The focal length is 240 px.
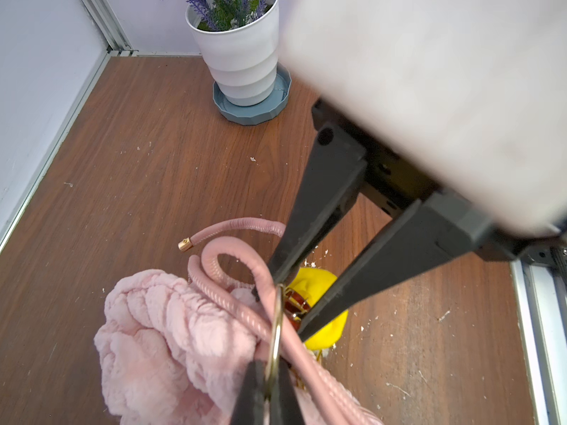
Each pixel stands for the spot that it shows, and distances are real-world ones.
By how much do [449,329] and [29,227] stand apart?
608 millimetres

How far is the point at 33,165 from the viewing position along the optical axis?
40.0 centimetres

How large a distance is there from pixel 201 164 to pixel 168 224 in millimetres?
105

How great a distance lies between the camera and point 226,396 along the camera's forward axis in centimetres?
7.9

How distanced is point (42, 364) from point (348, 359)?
0.37 m

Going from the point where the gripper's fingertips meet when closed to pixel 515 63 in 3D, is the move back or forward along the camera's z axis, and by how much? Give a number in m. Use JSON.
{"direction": "back", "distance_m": 0.052}

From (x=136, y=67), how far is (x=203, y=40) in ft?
1.02

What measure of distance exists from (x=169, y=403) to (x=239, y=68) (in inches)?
14.08

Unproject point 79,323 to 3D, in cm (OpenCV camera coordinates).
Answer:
(-26.7, 13.6, 28.6)

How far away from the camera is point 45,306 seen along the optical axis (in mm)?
299

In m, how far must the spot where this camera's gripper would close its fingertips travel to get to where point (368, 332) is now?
0.22

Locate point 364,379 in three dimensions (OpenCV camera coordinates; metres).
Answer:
(0.084, 0.164, 0.252)

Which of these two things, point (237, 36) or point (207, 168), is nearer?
point (237, 36)

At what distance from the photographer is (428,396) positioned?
24.6 centimetres

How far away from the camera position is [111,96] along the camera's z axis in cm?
47.8

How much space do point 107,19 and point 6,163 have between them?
1.129 feet

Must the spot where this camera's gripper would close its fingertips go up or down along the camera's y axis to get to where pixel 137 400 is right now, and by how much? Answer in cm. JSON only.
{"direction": "down", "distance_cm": 2.1}

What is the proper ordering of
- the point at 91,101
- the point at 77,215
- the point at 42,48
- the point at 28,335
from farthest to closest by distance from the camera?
the point at 91,101 → the point at 42,48 → the point at 77,215 → the point at 28,335

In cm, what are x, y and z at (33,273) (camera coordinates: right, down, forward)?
(-37.0, 8.4, 32.1)

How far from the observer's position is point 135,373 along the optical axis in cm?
9.7

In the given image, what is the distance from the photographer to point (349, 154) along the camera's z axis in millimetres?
91

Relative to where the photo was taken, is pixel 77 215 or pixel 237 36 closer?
pixel 237 36

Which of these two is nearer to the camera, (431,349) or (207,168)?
(431,349)

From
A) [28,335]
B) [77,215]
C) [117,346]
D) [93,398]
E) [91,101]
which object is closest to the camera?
[117,346]

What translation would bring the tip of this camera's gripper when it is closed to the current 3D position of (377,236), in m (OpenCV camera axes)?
(0.045, -0.044, 0.005)

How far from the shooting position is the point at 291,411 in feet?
0.20

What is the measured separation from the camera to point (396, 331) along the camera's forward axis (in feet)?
0.89
